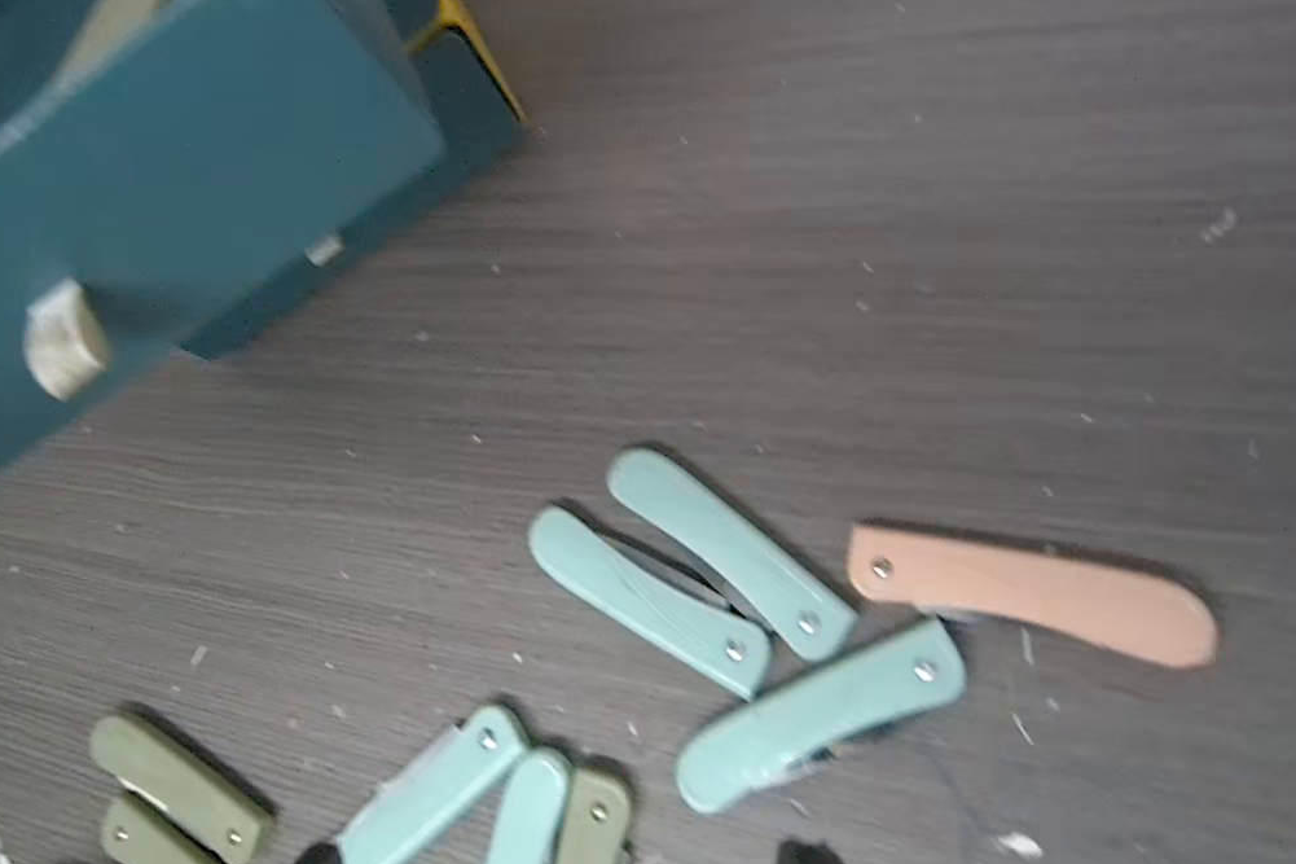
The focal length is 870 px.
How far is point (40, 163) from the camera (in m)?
0.17
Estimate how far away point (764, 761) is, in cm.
28.1
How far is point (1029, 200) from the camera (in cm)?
30.2
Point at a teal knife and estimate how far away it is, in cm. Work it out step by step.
Pixel: (905, 676)
Endpoints: (677, 783), (957, 648)
Span in the image = √((957 - 677)² + (783 - 648)²) = 311 px
Physical span ≈ 9.9 cm
Depth = focal length × physical span / span in the image = 870 × 9.9 / 311 = 27.7 cm
